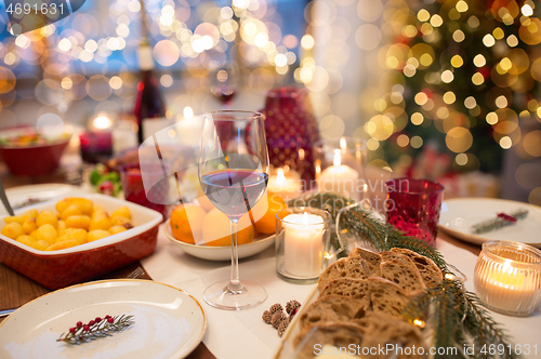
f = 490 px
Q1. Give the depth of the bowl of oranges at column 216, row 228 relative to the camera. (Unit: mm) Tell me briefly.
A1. 621 millimetres.

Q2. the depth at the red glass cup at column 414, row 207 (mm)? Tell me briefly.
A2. Looks like 641 millimetres.

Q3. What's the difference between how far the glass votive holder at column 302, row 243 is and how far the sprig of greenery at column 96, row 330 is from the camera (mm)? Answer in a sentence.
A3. My estimate is 101 millimetres.

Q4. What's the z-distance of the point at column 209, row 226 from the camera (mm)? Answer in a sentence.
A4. I'd estimate 625 millimetres.

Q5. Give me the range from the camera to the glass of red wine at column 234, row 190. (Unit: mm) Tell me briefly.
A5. Approximately 524 millimetres.

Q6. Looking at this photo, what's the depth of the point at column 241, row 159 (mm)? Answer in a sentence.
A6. That's 537 millimetres.

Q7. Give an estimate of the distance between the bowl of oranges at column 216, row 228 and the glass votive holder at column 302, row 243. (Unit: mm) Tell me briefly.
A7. About 112 millimetres, straight-line.

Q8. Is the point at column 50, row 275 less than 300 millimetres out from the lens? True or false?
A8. false

